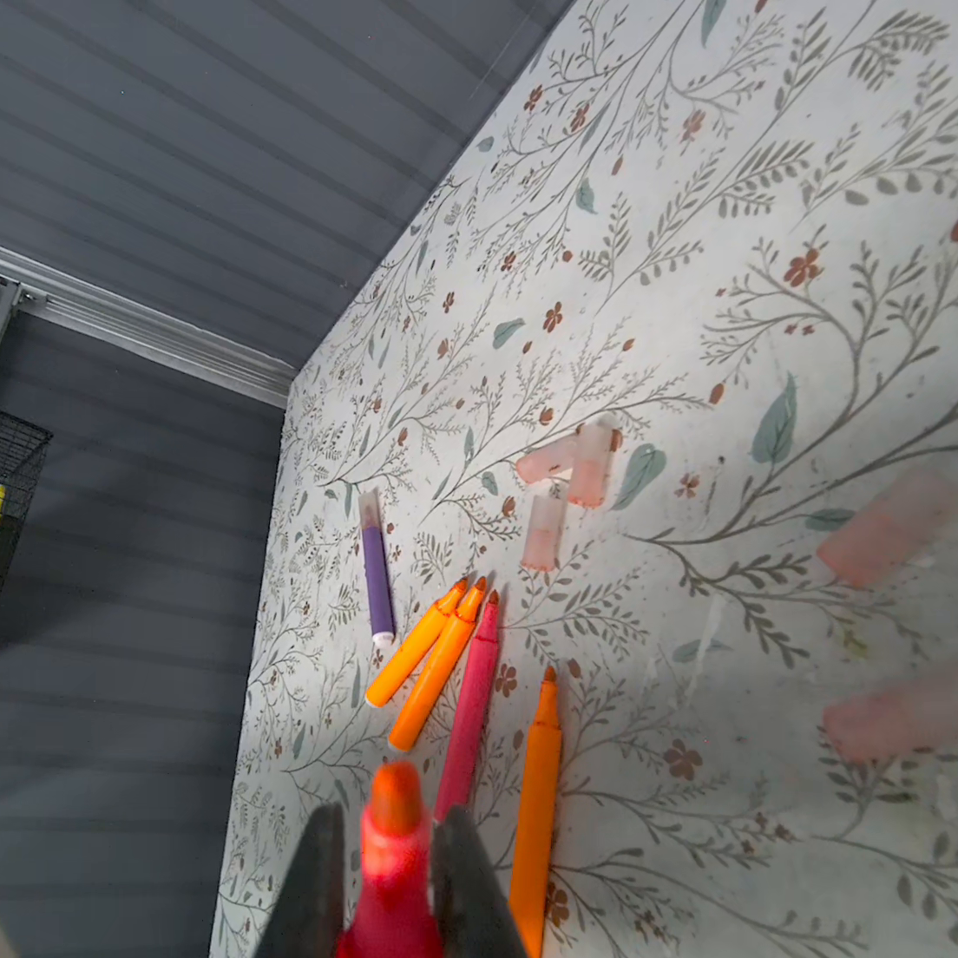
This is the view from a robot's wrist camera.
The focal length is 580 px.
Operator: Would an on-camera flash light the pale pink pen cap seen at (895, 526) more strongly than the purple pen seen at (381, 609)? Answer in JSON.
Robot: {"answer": "yes"}
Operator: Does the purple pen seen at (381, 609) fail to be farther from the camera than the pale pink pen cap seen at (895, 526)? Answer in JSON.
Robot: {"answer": "no"}
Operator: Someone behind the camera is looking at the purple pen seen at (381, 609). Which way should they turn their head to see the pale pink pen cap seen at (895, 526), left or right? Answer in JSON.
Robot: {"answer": "right"}
